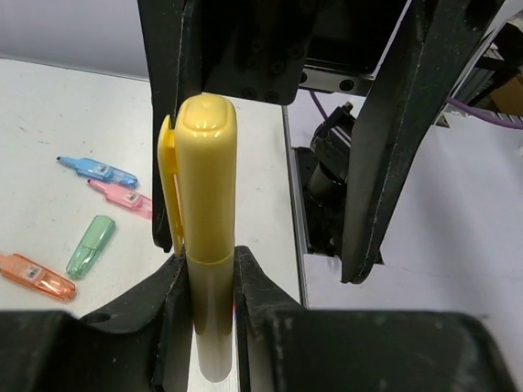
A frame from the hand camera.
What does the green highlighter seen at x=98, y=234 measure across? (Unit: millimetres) roughly 27 millimetres
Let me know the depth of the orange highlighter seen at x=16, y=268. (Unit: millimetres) It's roughly 388 millimetres from the lens.
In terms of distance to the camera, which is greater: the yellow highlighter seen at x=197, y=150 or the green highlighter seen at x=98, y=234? The green highlighter, it's more distant.
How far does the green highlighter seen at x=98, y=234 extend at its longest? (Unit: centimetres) around 8.4 centimetres
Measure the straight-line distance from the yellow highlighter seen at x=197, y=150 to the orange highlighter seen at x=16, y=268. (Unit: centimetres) Close to 38.9 centimetres.
